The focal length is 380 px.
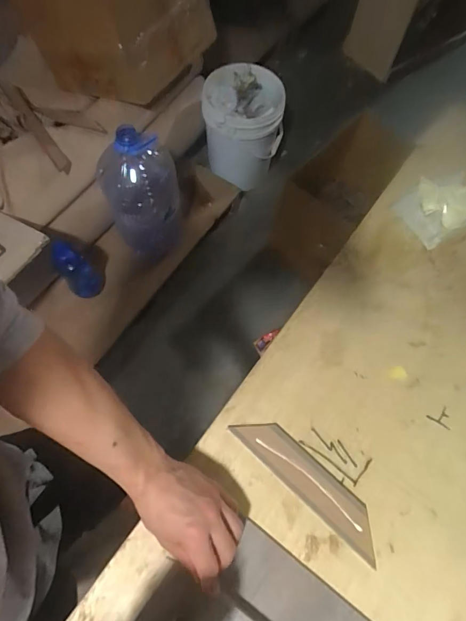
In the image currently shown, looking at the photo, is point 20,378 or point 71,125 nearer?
point 20,378

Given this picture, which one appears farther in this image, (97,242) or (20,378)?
(97,242)

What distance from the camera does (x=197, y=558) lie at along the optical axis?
1.232 ft

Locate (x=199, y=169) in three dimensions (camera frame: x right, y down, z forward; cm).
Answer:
(-12.8, -54.2, 146.5)

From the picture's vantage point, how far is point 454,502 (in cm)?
47.8

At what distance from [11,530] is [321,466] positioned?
13.69 inches

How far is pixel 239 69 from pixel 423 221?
42.98 inches

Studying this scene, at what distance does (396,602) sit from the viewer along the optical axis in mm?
423

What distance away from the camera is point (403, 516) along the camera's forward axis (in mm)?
471

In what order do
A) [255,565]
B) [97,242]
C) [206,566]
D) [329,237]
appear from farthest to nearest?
[329,237] > [97,242] > [255,565] > [206,566]

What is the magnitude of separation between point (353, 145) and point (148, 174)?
746 millimetres

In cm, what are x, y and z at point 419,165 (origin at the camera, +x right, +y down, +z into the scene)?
(32.4, -25.2, 66.4)

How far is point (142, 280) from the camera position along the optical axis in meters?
1.367

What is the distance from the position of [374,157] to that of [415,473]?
1.212 metres

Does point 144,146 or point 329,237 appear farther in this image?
point 329,237

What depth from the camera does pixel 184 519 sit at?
14.92 inches

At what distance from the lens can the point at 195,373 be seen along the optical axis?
1491 mm

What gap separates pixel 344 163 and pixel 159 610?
4.396ft

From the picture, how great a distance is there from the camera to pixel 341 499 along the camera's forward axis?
1.542ft

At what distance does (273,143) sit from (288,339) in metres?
1.113

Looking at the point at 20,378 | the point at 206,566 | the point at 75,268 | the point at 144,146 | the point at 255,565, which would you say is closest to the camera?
the point at 20,378

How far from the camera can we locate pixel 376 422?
0.514 metres

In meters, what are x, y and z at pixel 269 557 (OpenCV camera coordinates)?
(0.043, 0.289, 0.446)
